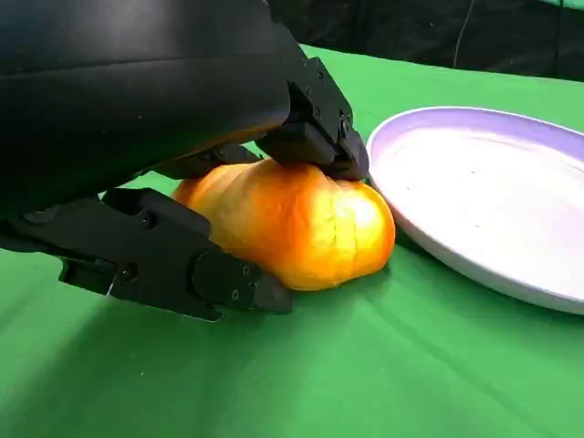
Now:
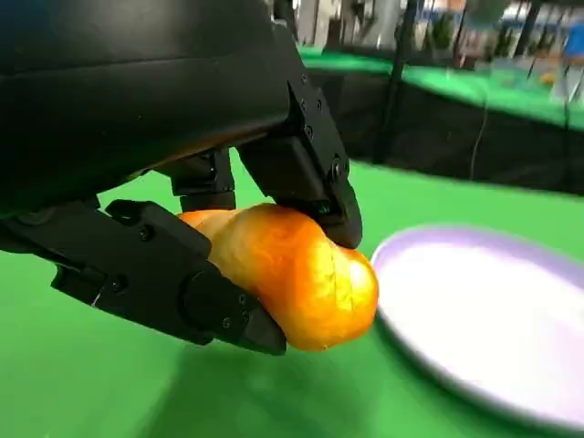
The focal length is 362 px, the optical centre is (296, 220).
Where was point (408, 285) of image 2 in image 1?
[409, 169]
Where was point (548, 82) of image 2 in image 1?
out of view
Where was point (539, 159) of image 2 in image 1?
[528, 46]
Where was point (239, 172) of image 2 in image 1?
hidden
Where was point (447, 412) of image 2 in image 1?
[471, 305]
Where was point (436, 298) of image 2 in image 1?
[443, 183]
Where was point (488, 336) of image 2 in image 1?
[506, 219]
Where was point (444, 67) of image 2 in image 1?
out of view
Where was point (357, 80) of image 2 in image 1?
out of view
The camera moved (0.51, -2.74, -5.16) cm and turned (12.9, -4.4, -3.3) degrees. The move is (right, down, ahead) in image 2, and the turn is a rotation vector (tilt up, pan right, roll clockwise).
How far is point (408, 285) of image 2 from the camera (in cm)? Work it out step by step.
Match in image 1: (409, 169)
Lens distortion: small
Corrected for the turn = (409, 169) rotated by (-12.9, 4.4, 3.3) degrees = (440, 258)
Shift in x = 440 − 408 = 32 px
Pixels from centre = 440 − 296 = 144 px
Depth = (focal length × move right − pixels from centre × move ahead) / shift = (362 × 0.51 − 144 × (-5.16)) / 32 = (184.62 − (-743.04)) / 32 = 927.66 / 32 = 29.0 cm
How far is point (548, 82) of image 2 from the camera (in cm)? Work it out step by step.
Match in image 1: out of view, so can't triangulate
Estimated depth ≈ 106.5 cm
